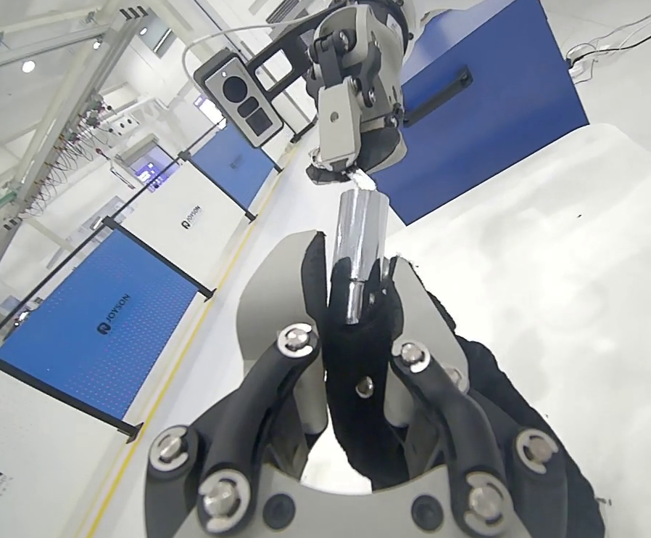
Q: Distance, the spot at pixel column 409, row 322 to the spot at pixel column 300, row 399?
A: 1 centimetre B: 4 centimetres C: 8 centimetres D: 2 centimetres
A: B
Q: Distance, the spot at pixel column 621, row 97 to the spot at pixel column 163, row 348?
A: 364 centimetres B: 648 centimetres C: 1153 centimetres D: 2052 centimetres
A: A
Q: Distance, the spot at pixel column 79, row 36 to the spot at pixel column 646, row 369?
A: 375 centimetres B: 653 centimetres C: 1137 centimetres D: 1979 centimetres
A: B
Q: Which has the lower depth value, the spot at pixel column 409, row 322 or the spot at pixel column 646, row 369?
A: the spot at pixel column 409, row 322 B: the spot at pixel column 646, row 369
A: A
Q: depth from camera for the spot at pixel column 79, row 36
A: 467 centimetres B: 114 centimetres C: 230 centimetres
A: A
